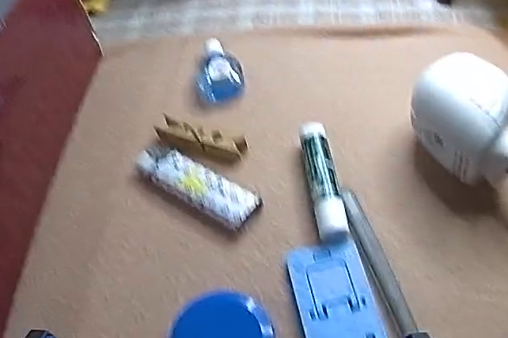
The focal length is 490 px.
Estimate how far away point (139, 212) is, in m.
0.286
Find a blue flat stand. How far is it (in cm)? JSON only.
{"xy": [339, 321], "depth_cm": 22.0}
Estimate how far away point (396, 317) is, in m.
0.219
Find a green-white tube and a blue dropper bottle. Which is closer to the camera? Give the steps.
Green-white tube: at (323, 175), depth ≈ 25.7 cm
Blue dropper bottle: at (219, 73), depth ≈ 31.4 cm
Comparison: 25.7 < 31.4
Answer: green-white tube
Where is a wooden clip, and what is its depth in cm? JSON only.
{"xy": [200, 138], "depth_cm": 29.2}
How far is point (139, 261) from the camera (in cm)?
26.7
